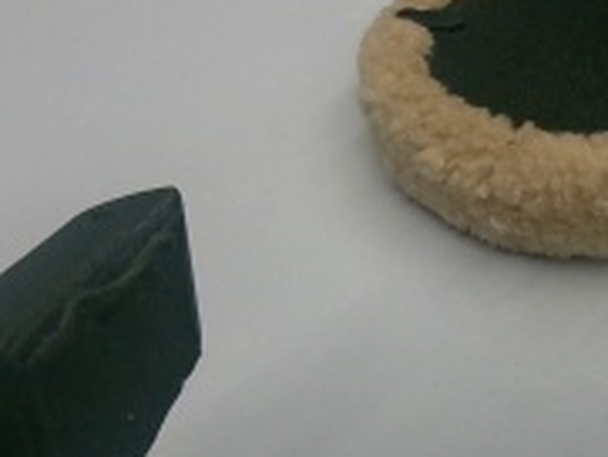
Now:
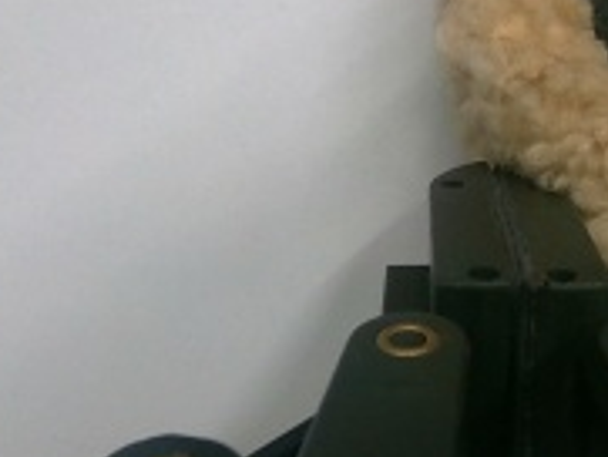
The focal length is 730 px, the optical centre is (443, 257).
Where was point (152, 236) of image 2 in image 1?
[307, 140]
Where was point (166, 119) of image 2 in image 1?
[317, 97]
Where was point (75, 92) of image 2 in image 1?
[273, 89]
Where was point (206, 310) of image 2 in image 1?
[331, 165]
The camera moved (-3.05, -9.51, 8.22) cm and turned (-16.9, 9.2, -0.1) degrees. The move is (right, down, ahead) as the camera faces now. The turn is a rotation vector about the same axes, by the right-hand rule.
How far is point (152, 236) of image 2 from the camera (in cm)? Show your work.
In image 1: (307, 140)
Lens distortion: small
Corrected for the turn = (307, 140) rotated by (16.9, -9.2, 0.1) degrees = (160, -112)
Shift in y = -112 − 236 = -348 px
Pixels from centre = -112 − 257 = -369 px
Depth = (focal length × move down − pixels from centre × move ahead) / shift = (730 × (-9.51) − (-369) × 8.22) / (-348) = (-6942.3 − (-3033.18)) / (-348) = -3909.12 / (-348) = 11.2 cm
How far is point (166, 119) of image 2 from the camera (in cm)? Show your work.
In image 1: (317, 97)
Lens distortion: small
Corrected for the turn = (317, 97) rotated by (16.9, -9.2, 0.1) degrees = (167, -167)
Shift in y = -167 − 119 = -286 px
Pixels from centre = -167 − 257 = -424 px
Depth = (focal length × move down − pixels from centre × move ahead) / shift = (730 × (-9.51) − (-424) × 8.22) / (-286) = (-6942.3 − (-3485.28)) / (-286) = -3457.02 / (-286) = 12.1 cm
